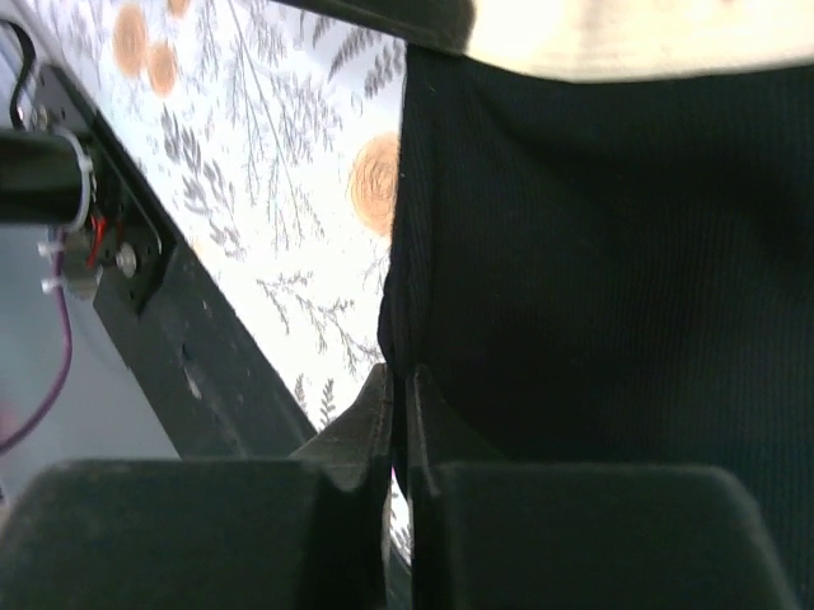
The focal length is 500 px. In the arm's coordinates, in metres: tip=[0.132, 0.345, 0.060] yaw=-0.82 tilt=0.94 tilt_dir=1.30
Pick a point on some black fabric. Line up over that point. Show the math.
Black fabric: pixel (600, 285)
Where the gripper would land: (456, 357)
Offset right in the picture ≈ 0.046 m
Offset up in the picture ≈ 0.026 m
Picture right, in the arm's axes = (cos(yaw), sin(yaw)) = (cos(-0.82), sin(-0.82)) = (0.682, -0.731)
Picture up, in the arm's axes = (-sin(yaw), cos(yaw)) = (0.731, 0.682)
Move = offset right × picture right + offset up × picture up = 0.046 × (0.682, -0.731) + 0.026 × (0.731, 0.682) = (0.050, -0.016) m
New position = tip + move = (0.132, 0.345) + (0.050, -0.016) = (0.182, 0.329) m
Distance to move = √(0.050² + (-0.016)²) = 0.052 m
Already lined up (within 0.02 m)? 0.052 ≥ 0.02, so no
